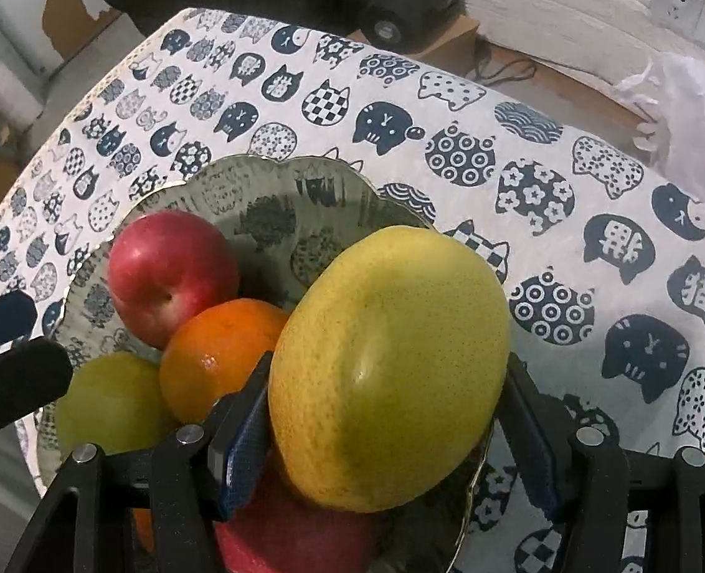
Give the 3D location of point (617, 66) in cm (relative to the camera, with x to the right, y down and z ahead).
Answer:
(48.1, -40.3, 49.4)

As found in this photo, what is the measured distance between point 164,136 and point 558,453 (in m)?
0.352

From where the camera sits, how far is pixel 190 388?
13.6 centimetres

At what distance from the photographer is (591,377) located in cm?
13.5

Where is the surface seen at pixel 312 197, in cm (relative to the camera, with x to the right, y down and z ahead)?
(-2.5, -5.3, 22.6)

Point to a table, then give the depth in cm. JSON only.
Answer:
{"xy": [592, 247], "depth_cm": 15.9}

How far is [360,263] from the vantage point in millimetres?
85

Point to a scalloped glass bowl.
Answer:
[281,185]

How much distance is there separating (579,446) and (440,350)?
38mm

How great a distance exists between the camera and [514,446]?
0.086 metres

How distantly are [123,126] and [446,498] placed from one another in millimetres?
412

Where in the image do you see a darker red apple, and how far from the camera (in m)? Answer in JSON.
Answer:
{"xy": [293, 546], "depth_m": 0.098}

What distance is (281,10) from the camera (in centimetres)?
52.8

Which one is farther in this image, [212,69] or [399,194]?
[212,69]

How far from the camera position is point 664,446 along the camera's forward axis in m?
0.112

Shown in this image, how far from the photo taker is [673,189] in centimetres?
14.6

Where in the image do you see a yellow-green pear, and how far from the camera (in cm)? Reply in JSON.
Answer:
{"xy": [390, 369], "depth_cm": 7.3}

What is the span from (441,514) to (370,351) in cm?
7.5

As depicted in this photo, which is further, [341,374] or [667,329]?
[667,329]

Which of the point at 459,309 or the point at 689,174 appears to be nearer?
the point at 459,309

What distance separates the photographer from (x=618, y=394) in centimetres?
12.5
